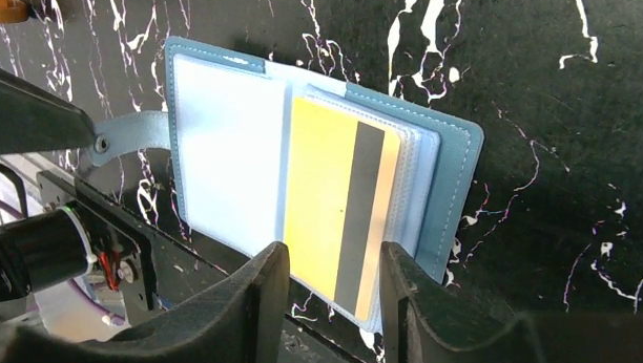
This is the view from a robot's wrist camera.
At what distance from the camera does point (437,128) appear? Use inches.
6.2

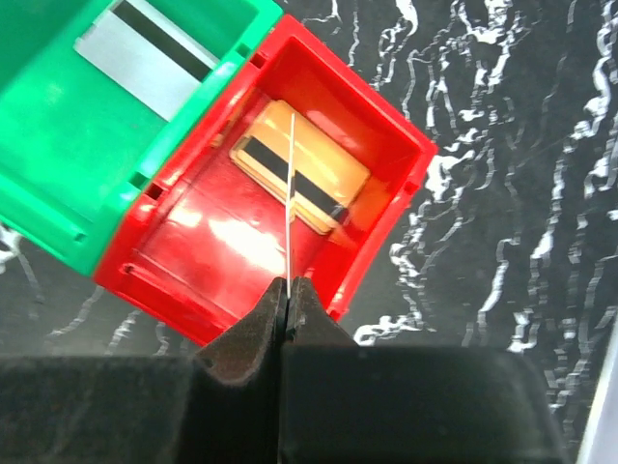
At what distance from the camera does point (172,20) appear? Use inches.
11.2

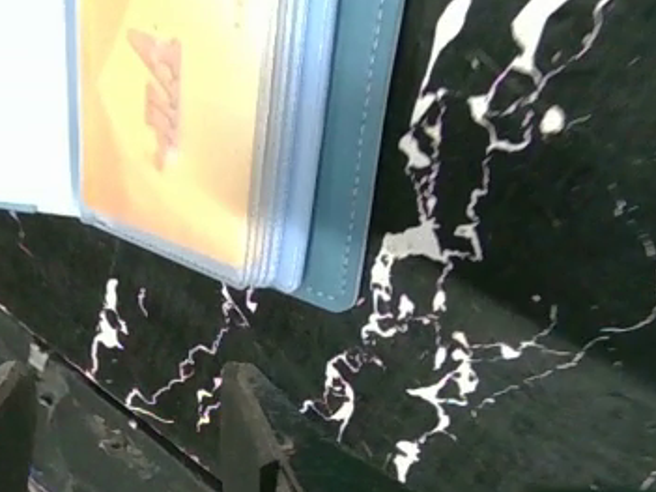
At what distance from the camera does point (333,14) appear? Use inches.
6.6

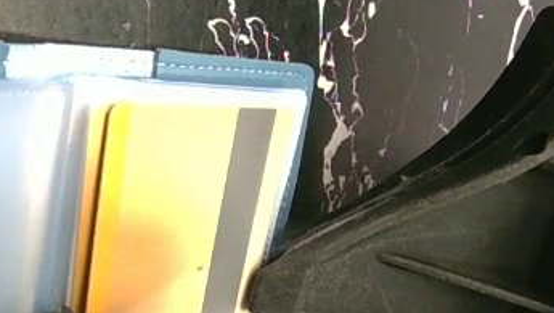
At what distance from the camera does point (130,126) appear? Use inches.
5.4

